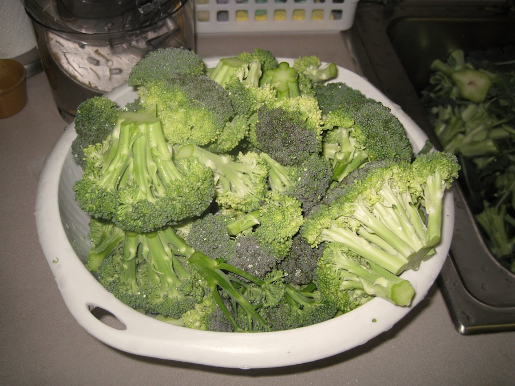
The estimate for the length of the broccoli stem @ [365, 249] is 2.6 inches.
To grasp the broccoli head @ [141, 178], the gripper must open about 3.6 inches.
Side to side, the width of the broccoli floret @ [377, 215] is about 3.7 inches.
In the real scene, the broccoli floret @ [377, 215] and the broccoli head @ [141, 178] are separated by 6.8 inches, point to point.
